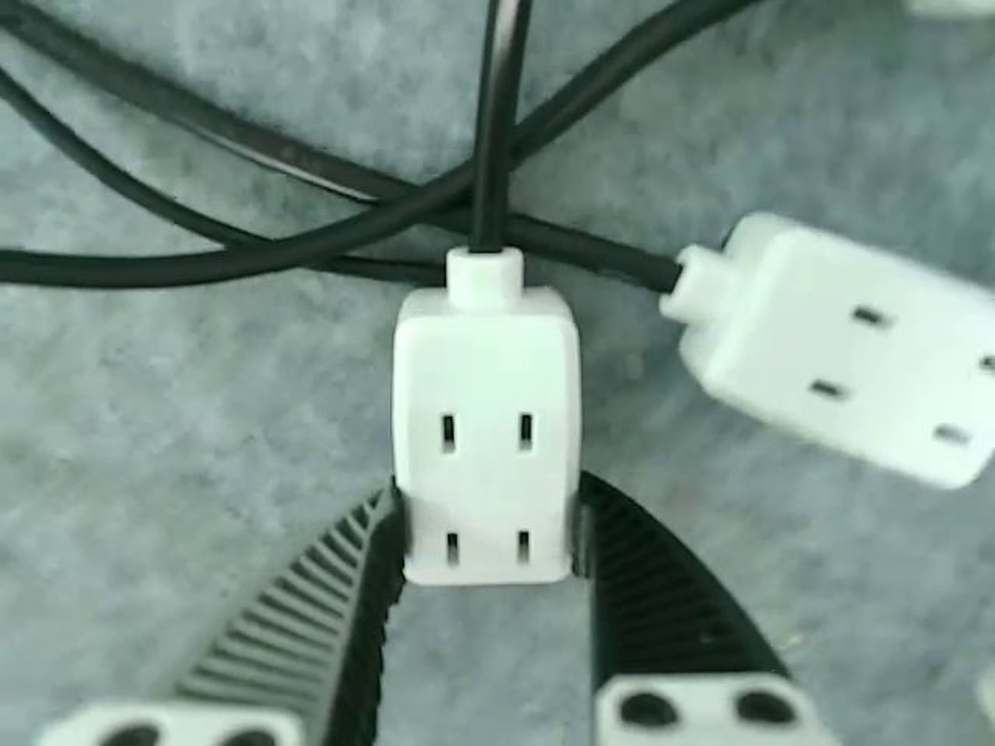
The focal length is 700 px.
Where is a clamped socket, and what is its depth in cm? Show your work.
Pixel: (482, 435)
Edges: (392, 417), (580, 417)
Size in pixels = 580 - 392 = 188 px
True size ~ 2.6 cm
Depth = focal length * true size / size in pixels = 700 * 2.6 / 188 = 9.7 cm
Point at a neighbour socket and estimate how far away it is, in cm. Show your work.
Pixel: (848, 366)
Edges: (804, 439), (874, 247)
Size in pixels = sqrt((874 - 804)**2 + (439 - 247)**2) = 204 px
True size ~ 2.8 cm
Depth = focal length * true size / size in pixels = 700 * 2.8 / 204 = 9.6 cm
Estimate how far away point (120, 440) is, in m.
0.121
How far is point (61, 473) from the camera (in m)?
0.123
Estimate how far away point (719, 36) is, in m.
0.097
